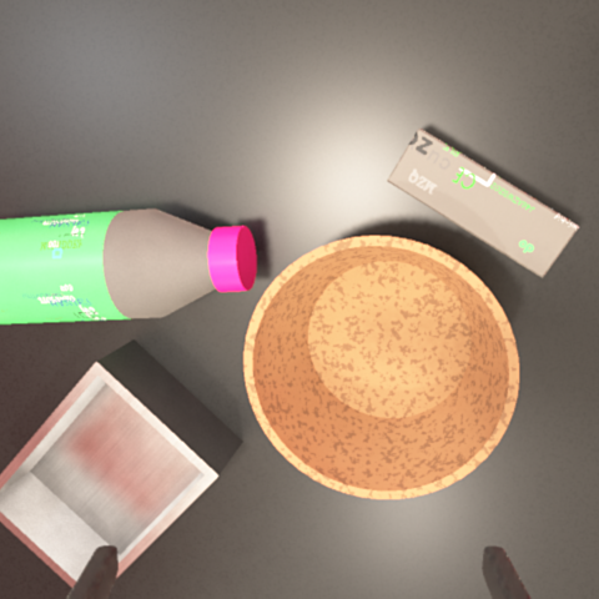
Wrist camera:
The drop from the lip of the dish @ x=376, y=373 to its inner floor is 2 inches.
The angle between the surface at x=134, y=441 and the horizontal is 0°.
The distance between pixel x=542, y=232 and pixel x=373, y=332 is 4 inches.
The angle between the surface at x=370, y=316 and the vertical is 90°.
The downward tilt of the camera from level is 72°.
